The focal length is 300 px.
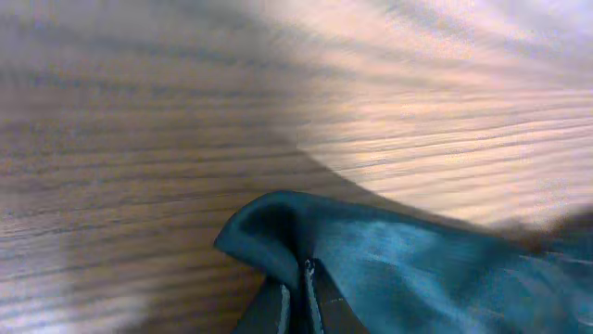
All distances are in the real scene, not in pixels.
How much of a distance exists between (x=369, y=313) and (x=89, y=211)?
0.372ft

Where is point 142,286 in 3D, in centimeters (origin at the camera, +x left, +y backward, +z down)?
(5.2, -10.0, 3.9)

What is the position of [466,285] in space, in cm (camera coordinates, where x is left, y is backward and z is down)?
(-8.3, -14.8, 5.8)

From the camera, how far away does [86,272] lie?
94 mm

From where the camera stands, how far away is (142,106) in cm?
9.9

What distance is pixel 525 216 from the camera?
0.165 m

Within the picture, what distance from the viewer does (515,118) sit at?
161mm

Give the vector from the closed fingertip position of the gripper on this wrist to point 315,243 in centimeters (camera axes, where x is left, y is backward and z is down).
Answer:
(-0.7, -2.4, -0.4)

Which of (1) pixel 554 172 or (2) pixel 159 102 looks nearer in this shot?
(2) pixel 159 102

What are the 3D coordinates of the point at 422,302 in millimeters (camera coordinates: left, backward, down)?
(-58, -140, 63)

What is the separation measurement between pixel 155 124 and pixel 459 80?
138 millimetres

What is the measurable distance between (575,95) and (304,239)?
0.621 feet

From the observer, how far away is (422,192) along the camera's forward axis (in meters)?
0.140

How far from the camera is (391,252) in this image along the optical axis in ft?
0.433

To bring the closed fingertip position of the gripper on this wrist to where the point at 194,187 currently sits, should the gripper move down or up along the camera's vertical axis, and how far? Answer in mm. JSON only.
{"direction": "up", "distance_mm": 27}

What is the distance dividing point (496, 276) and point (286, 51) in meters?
0.153

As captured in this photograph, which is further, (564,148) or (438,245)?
(564,148)

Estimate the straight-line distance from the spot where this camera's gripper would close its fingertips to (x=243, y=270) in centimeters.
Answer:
2.6

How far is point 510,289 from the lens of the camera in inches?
6.29

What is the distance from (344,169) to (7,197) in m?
0.111

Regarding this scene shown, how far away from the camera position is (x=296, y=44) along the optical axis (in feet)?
0.383

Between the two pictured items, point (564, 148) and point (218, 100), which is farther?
point (564, 148)

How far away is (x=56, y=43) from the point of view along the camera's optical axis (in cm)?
9.0

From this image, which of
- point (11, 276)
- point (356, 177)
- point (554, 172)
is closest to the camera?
point (11, 276)

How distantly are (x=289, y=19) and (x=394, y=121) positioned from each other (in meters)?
0.061

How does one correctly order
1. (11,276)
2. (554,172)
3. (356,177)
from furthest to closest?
(554,172), (356,177), (11,276)

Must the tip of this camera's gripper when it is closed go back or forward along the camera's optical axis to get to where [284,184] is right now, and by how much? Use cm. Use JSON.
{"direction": "forward", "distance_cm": 2.1}
